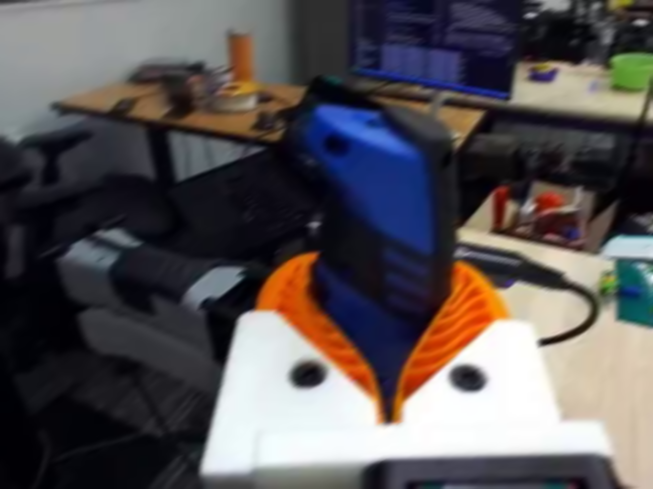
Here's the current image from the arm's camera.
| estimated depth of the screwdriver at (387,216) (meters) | 0.16 |
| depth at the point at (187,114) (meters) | 1.87 |
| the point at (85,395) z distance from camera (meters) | 1.80 |
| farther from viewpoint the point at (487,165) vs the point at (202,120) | point at (487,165) |
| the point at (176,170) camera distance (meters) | 2.76 |
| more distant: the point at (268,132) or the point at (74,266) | point at (268,132) |
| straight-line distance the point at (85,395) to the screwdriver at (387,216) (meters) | 1.92 |
